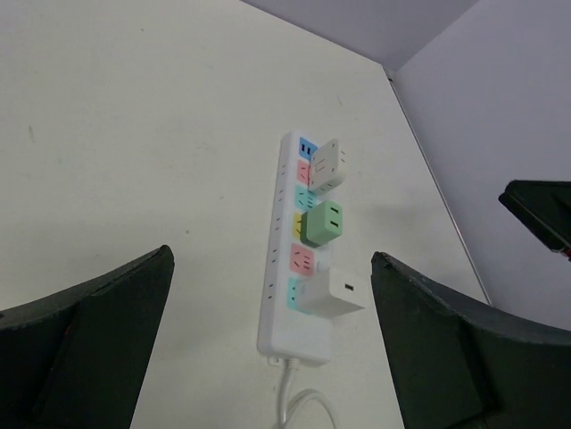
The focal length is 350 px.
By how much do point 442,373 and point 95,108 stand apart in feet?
1.25

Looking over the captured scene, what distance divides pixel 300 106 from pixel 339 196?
162 millimetres

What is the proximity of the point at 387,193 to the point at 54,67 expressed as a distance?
0.51 metres

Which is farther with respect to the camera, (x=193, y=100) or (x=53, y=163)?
(x=193, y=100)

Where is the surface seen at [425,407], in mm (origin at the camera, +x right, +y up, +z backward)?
(38, -51, -93)

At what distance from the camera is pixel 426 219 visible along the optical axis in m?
0.68

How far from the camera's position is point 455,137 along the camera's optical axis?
81.1 centimetres

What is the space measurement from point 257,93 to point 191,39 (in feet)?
0.37

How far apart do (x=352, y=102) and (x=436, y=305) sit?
0.65 m

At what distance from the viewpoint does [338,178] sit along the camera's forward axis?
415 mm

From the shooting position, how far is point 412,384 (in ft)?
0.33

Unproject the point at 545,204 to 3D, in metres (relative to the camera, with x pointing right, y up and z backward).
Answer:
(0.234, 0.011, -0.309)

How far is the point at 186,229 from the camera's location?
35.8 cm

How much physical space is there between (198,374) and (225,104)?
0.33 meters

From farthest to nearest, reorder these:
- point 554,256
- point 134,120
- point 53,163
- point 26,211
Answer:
point 554,256 > point 134,120 > point 53,163 > point 26,211

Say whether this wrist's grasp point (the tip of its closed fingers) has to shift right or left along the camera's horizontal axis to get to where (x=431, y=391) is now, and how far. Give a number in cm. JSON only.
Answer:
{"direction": "right", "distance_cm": 4.4}

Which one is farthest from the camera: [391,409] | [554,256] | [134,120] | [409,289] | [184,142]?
[554,256]

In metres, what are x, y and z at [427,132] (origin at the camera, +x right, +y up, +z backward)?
(0.356, 0.208, -0.861)

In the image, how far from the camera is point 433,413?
0.09m

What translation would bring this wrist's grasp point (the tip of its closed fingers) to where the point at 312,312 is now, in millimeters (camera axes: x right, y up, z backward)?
(36, -83, -218)

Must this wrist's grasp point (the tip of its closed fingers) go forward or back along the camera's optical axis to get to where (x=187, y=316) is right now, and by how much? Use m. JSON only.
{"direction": "forward", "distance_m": 0.174}

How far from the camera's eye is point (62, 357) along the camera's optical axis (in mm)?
76

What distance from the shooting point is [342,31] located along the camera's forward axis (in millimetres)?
736

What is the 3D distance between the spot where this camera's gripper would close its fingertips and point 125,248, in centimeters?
21.4

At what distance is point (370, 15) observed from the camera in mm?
715

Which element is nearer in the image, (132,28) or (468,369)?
(468,369)
